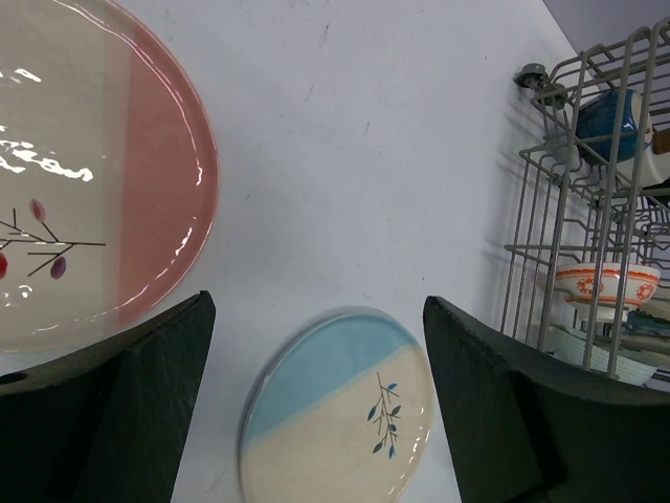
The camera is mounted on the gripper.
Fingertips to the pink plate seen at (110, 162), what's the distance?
178 millimetres.
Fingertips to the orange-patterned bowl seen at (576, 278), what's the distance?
438 millimetres.
